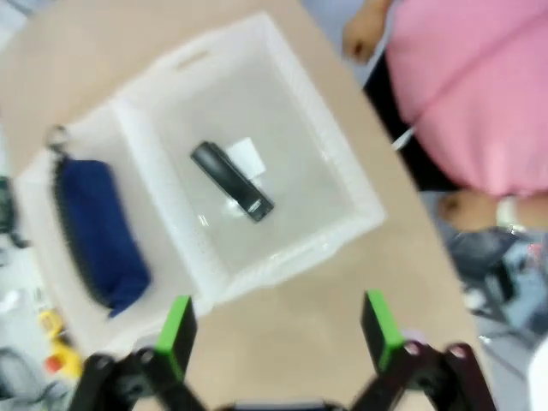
Query: Tell me the distance from the viewpoint to the point at <155, 276>.
[1] 409mm
[2] 290mm
Result: 1
Query: Checking: how far is the point at <93, 190> from the point at <474, 163>?
[1] 811mm
[2] 515mm
[3] 326mm
Result: 2
Query: Depth estimate for the point at <93, 190>, please.
[1] 366mm
[2] 212mm
Result: 1
Query: How far would I have to move to get from the point at <395, 340> to the point at <232, 236> in a straight line?
[1] 132mm
[2] 496mm
[3] 205mm
[4] 319mm
Result: 4
Query: Is the point at <395, 340> or the point at <280, 342> the nearer one?
[1] the point at <280, 342>
[2] the point at <395, 340>
Result: 2
